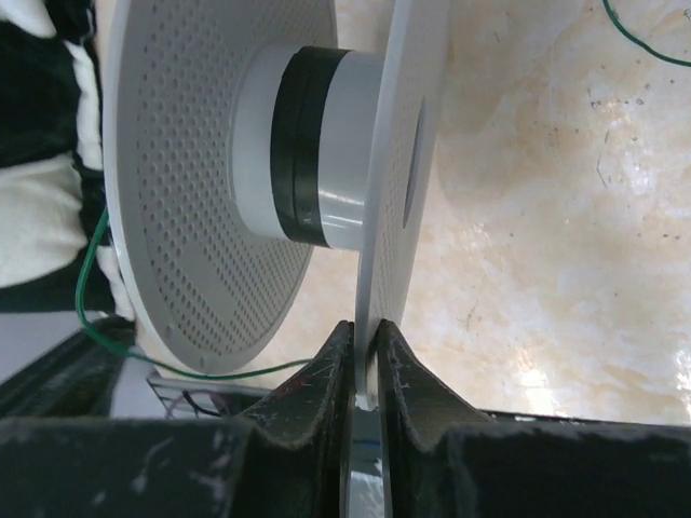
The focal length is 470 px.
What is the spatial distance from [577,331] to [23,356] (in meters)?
0.78

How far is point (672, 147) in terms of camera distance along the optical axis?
218mm

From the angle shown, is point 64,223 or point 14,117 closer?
point 14,117

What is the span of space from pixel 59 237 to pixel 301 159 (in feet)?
1.72

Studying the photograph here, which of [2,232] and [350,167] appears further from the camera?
[2,232]

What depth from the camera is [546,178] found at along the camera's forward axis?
264 millimetres

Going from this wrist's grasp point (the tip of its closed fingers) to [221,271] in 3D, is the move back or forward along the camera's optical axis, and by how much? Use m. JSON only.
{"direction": "forward", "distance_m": 0.024}

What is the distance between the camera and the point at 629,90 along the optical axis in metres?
0.22

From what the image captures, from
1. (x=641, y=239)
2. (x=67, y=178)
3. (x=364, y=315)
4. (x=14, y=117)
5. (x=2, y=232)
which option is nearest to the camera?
(x=364, y=315)

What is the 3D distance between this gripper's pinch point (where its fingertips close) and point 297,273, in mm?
87

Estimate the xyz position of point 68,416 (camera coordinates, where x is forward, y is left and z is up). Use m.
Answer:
(0.170, 0.097, -0.055)

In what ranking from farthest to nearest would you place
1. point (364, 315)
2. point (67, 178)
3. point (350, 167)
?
point (67, 178) > point (350, 167) > point (364, 315)

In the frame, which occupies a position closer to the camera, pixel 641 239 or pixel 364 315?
pixel 364 315

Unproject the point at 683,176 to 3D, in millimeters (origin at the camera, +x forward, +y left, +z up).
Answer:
(221, -171, 42)

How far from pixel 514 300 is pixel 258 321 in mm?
195

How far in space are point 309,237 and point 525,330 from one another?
8.37 inches

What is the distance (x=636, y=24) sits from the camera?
20.4cm

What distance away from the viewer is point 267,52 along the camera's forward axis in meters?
0.16

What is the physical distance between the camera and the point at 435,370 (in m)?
0.40

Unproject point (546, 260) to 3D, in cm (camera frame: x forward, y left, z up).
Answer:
(28.9, -12.9, -0.1)

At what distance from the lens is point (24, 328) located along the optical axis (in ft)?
2.42

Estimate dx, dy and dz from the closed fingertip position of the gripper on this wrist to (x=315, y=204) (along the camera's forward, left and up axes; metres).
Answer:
(0.016, 0.017, 0.041)

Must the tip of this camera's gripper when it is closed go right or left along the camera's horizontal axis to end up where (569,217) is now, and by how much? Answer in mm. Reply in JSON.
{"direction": "right", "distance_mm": 125}

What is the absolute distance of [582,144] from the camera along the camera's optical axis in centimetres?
24.3

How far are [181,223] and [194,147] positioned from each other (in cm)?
2.4

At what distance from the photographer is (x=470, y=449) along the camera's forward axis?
32mm

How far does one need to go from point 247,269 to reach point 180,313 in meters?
0.04
